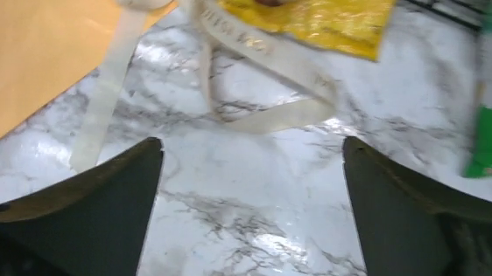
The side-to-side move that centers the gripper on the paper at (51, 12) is 20.4cm left.
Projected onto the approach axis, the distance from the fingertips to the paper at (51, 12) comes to 20.3cm.
